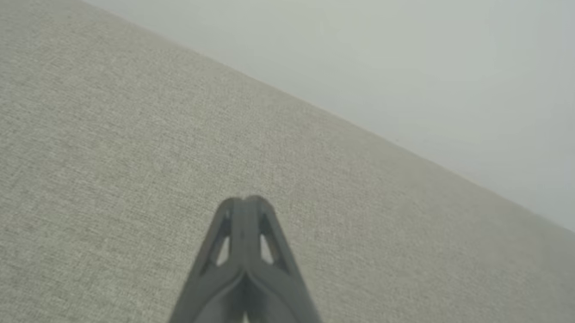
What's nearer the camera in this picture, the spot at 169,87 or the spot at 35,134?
The spot at 35,134

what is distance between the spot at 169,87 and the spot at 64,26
11.7 cm

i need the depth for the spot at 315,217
31.1 cm

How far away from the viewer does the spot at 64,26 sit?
37.6 cm

